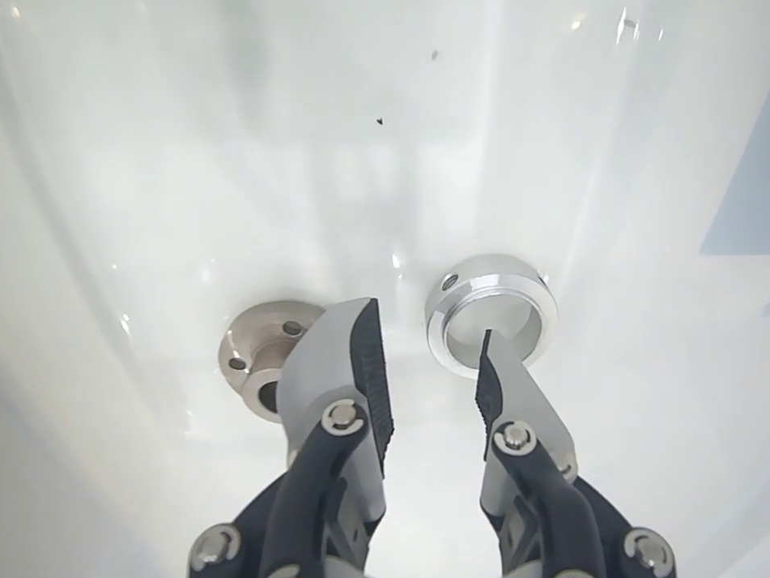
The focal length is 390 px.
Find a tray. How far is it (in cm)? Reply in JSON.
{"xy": [169, 151], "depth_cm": 11.2}
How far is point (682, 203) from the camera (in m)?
0.133
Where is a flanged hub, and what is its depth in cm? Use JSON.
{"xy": [252, 355], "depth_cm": 14.6}
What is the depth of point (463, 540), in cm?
27.6
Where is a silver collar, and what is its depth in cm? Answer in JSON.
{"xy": [493, 271], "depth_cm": 13.5}
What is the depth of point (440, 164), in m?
0.120
